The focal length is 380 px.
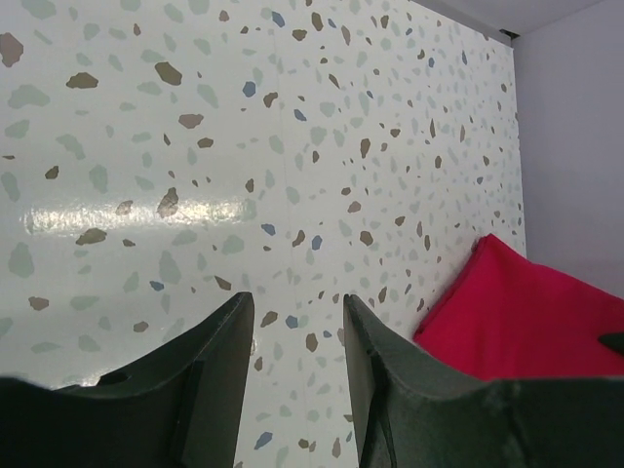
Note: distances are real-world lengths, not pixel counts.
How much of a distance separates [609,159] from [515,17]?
0.916 feet

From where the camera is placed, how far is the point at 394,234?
456 millimetres

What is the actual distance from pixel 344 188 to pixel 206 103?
16.4 cm

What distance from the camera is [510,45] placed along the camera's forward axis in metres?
0.678

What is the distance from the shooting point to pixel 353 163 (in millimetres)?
416

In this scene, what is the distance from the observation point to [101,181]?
10.44 inches

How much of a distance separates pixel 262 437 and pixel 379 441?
0.309m

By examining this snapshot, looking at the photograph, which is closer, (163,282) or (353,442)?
(163,282)

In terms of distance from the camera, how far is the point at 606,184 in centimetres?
61.2

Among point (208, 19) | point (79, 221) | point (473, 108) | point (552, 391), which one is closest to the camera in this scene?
point (552, 391)

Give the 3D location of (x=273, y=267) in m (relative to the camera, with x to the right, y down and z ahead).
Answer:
(-0.041, 0.028, 0.351)

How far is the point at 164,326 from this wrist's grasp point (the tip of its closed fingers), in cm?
18.4

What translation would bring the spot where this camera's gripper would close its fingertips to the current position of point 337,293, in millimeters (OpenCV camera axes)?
(29, 35, 250)

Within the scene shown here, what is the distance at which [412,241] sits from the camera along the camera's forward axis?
47.8 centimetres

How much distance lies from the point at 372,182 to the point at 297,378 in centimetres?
22.6

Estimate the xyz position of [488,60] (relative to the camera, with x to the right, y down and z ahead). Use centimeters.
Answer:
(27.6, -28.5, 60.9)

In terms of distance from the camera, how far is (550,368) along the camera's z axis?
0.448 m

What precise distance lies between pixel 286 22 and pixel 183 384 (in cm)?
37.7

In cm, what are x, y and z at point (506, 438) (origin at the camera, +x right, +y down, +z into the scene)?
(1.6, 1.7, 3.2)

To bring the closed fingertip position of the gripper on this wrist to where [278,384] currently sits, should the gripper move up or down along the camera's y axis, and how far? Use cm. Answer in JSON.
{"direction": "down", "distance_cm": 11.2}

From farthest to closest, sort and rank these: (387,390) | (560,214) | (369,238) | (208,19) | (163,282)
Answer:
1. (560,214)
2. (369,238)
3. (208,19)
4. (163,282)
5. (387,390)

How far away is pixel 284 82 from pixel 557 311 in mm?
440

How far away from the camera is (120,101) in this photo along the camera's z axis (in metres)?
0.273

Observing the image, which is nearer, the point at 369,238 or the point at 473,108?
the point at 369,238

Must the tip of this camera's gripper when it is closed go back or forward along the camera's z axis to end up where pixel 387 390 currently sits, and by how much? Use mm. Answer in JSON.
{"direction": "back", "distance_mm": 87}

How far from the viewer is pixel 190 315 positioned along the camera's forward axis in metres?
0.302

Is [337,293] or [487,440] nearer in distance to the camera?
[487,440]
